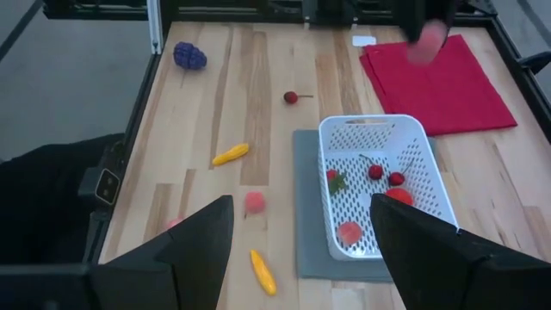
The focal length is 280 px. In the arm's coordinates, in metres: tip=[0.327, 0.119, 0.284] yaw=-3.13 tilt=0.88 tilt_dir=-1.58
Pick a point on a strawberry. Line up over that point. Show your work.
Strawberry: pixel (335, 182)
Going straight down, the gripper lands at: (278, 282)
Error right in the picture ≈ 0.082 m
Error up in the picture ≈ 0.134 m
Picture right, in the arm's axes = (cos(yaw), sin(yaw)) = (cos(-3.13), sin(-3.13)) = (-1.000, -0.012)
Picture up, in the arm's axes = (-sin(yaw), cos(yaw)) = (0.012, -1.000)
Move = error right × picture right + error up × picture up = 0.082 × (-1.000, -0.012) + 0.134 × (0.012, -1.000) = (-0.080, -0.135) m
New position = tip + move = (0.327, 0.119) + (-0.080, -0.135) = (0.247, -0.016) m
Length of the move = √((-0.080)² + (-0.135)²) = 0.157 m
Lined up already (within 0.02 m)? 0.157 ≥ 0.02, so no
